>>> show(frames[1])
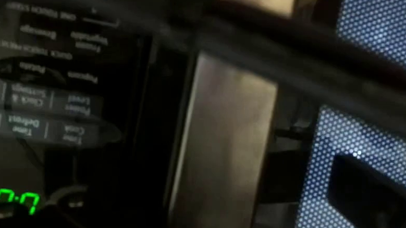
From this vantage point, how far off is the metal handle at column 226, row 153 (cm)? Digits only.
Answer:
11.1
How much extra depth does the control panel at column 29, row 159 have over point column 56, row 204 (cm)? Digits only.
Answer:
3.5
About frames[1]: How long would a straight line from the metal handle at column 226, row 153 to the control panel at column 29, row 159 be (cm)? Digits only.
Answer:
8.7
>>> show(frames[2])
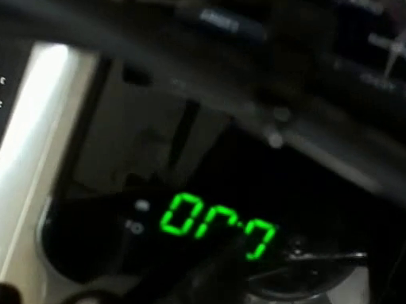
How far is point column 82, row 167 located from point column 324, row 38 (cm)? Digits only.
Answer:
6.5
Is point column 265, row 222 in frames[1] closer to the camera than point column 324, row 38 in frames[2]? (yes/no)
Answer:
no
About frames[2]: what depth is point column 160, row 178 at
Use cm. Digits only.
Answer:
14.3
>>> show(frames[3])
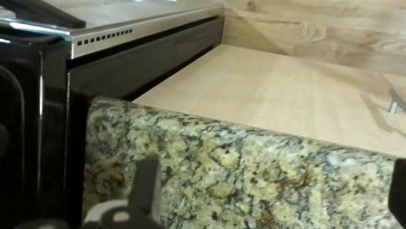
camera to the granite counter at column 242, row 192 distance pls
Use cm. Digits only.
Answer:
41.5
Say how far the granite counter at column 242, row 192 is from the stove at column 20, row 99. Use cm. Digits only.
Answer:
22.0
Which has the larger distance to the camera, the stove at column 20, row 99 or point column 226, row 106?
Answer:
point column 226, row 106
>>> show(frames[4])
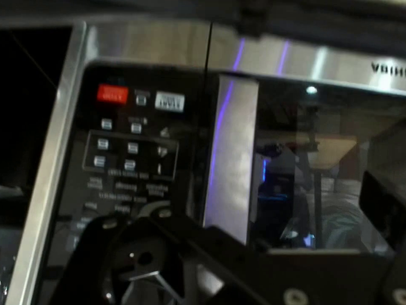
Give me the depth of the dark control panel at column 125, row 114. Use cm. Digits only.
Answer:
22.1
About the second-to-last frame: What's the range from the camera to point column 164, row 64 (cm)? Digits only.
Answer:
68.2
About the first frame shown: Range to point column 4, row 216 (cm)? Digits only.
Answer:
9.7
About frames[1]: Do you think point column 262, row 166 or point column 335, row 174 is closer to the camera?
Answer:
point column 262, row 166
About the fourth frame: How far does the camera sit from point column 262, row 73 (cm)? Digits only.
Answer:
21.6
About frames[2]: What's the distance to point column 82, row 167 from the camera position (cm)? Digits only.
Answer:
14.3
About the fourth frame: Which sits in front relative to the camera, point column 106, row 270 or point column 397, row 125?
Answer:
point column 106, row 270
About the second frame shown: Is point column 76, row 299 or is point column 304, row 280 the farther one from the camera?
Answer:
point column 304, row 280
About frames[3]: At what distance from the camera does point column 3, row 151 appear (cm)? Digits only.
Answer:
38.8
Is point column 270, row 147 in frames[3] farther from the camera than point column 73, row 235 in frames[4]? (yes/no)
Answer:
yes
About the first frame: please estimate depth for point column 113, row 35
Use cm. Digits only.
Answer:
15.4
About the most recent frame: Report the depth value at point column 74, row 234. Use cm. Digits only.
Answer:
20.2
